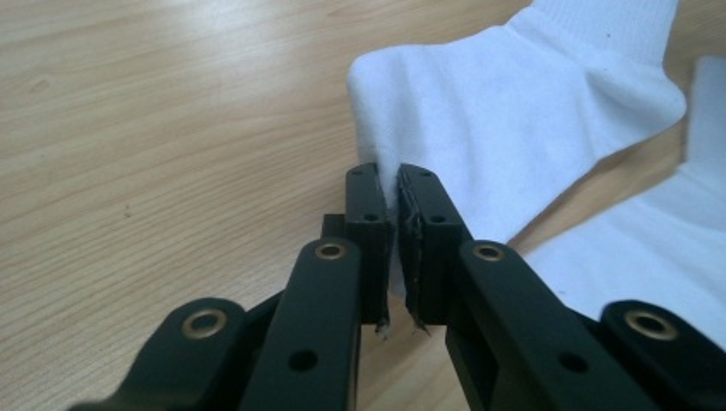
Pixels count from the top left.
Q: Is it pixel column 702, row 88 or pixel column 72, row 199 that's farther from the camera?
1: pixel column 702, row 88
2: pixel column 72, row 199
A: 1
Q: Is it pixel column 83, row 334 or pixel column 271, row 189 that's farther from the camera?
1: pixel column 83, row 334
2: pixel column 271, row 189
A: 2
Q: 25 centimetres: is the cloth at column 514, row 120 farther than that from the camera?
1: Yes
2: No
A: 2
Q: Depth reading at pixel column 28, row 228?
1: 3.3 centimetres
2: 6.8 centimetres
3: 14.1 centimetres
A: 3
